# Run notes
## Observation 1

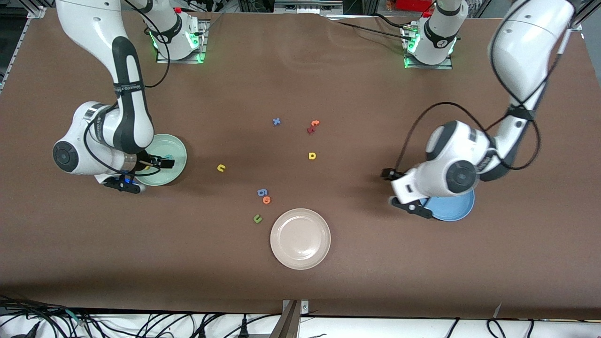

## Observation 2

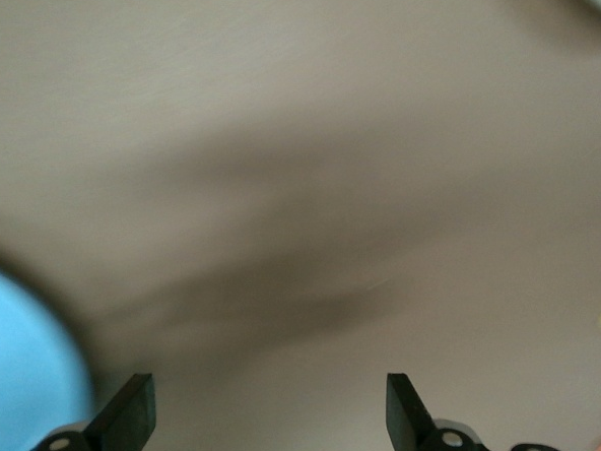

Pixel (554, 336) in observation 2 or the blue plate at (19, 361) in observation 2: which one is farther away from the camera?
pixel (554, 336) in observation 2
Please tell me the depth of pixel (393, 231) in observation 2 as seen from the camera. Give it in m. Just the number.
0.255
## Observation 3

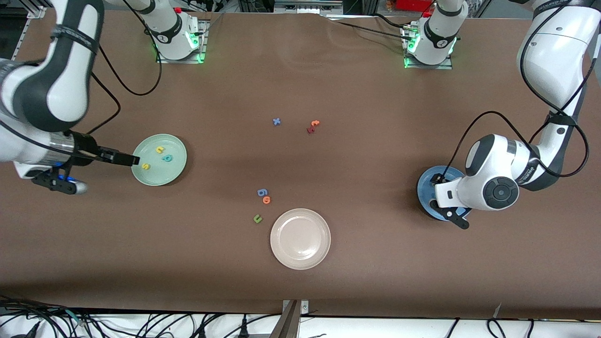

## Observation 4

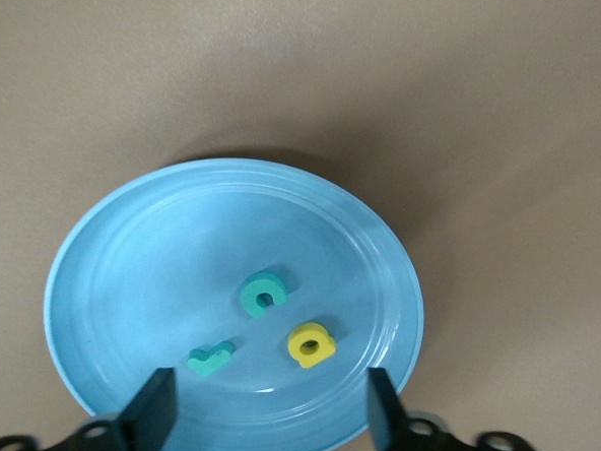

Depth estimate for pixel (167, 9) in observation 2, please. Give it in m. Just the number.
0.202
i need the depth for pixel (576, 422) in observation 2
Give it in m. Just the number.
0.327
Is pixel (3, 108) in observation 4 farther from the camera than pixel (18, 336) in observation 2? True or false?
False.
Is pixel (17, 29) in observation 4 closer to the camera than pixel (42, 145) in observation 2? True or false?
True.
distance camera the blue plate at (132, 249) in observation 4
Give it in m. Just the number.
0.205
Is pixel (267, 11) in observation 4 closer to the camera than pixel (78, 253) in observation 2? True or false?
True.
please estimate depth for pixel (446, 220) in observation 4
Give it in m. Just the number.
0.219
